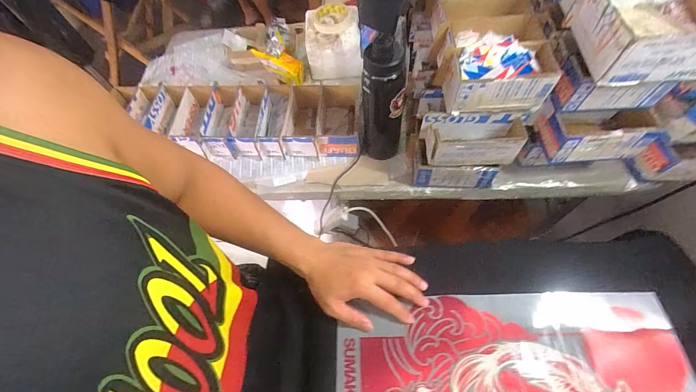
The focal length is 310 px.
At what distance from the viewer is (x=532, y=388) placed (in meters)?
0.378

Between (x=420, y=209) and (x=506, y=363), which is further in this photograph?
(x=420, y=209)

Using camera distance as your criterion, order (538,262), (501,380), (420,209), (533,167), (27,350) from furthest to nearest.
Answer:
(420,209) → (533,167) → (538,262) → (501,380) → (27,350)

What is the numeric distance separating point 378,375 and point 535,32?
0.626 metres

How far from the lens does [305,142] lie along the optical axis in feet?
2.243

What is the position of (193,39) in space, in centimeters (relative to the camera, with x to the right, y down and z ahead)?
(-49.0, -49.8, 99.4)

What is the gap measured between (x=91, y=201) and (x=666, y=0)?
0.757m

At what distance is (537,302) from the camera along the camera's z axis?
42.2 centimetres

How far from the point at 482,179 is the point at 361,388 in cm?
43.9

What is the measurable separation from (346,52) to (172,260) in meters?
0.721

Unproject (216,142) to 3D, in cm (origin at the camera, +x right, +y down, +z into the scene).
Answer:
(-29.9, -12.1, 71.0)

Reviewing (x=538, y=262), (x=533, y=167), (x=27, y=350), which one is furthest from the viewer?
(x=533, y=167)

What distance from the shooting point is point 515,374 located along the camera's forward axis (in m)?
0.386

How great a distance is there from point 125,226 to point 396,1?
569 millimetres

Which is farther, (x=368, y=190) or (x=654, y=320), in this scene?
(x=368, y=190)

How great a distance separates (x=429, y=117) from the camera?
57.1cm

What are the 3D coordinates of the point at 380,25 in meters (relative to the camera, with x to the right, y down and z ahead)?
(0.067, -0.360, 0.660)

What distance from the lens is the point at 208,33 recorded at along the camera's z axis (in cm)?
99.2

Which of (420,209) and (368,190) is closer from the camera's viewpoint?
(368,190)

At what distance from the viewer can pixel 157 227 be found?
22.2 cm

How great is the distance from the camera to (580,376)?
1.244 feet

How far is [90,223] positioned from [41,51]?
13.1cm

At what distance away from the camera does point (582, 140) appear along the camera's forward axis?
1.747ft
